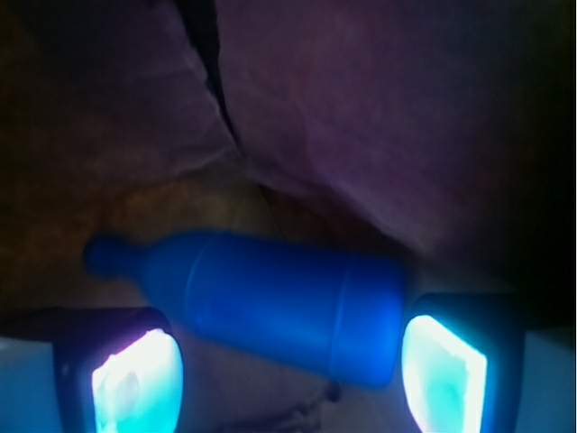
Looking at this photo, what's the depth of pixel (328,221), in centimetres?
approx. 11.0cm
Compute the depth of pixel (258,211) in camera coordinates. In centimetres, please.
approx. 11.7cm
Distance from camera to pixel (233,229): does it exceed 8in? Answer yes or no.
no
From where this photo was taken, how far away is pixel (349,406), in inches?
approx. 3.9in
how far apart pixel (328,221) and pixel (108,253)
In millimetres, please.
approx. 86mm
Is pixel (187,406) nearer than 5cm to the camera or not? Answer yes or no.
no
